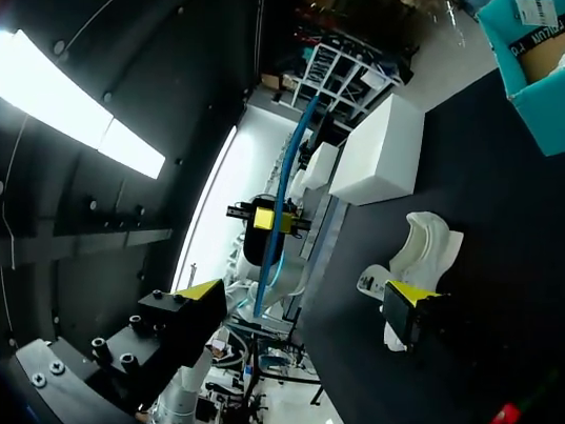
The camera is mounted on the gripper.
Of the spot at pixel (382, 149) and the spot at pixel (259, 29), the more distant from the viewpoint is the spot at pixel (259, 29).
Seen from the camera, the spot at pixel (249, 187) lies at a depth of 4.84 metres.
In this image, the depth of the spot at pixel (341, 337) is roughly 0.62 metres.
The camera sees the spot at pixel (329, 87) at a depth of 3.88 metres.
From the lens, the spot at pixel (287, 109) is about 4.95 metres away.
